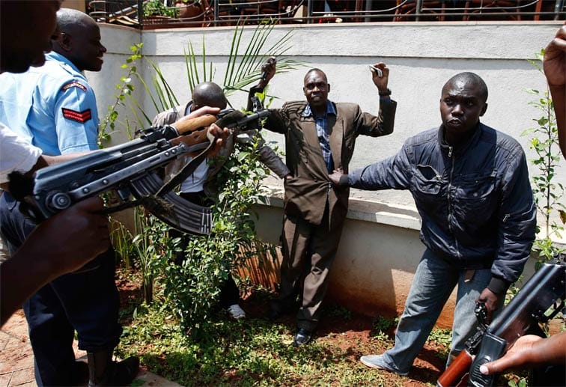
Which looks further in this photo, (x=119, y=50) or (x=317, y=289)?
(x=119, y=50)

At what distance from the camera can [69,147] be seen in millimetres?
2414

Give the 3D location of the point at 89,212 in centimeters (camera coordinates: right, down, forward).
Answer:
(-67, 7, 150)

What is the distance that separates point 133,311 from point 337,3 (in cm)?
469

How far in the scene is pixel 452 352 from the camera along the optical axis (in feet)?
9.48

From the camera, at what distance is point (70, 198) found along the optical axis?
1.63 meters

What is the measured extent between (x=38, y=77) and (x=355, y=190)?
287cm

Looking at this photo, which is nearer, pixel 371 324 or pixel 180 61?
pixel 371 324

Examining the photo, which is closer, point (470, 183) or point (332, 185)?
point (470, 183)

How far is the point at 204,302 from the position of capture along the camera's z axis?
10.9 ft

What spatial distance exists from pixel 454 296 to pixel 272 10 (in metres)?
4.57

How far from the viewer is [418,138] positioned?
3010 mm

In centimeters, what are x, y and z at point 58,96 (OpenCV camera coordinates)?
(-127, -55, 245)

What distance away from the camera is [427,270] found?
121 inches

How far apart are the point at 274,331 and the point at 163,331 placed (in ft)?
3.09

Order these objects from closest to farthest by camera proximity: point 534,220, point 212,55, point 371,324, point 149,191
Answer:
point 149,191 < point 534,220 < point 371,324 < point 212,55

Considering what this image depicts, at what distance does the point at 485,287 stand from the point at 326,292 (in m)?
1.53

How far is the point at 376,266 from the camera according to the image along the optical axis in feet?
12.8

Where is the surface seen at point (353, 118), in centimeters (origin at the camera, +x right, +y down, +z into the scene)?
(60, -64, 367)

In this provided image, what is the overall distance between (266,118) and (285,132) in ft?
0.72

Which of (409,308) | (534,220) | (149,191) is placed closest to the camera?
(149,191)

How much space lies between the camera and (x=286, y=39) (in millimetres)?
4359

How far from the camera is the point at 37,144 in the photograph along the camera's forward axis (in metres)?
2.51
